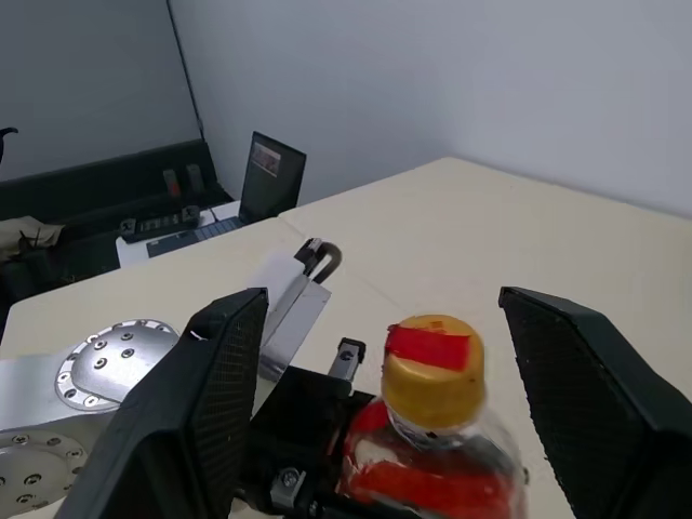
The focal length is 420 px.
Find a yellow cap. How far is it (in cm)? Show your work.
Position in the image: (435, 373)
Edge pixels: (382, 377), (483, 377)
Apparent span = 483 − 382 = 101 px
Real span ≈ 2.7 cm
Depth = focal length × real span ÷ apparent span = 420 × 2.7 ÷ 101 = 11.2 cm
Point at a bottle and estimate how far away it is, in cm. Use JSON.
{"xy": [433, 433], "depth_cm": 11.9}
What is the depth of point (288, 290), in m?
0.162
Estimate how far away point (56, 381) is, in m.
0.187
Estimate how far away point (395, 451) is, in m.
0.132
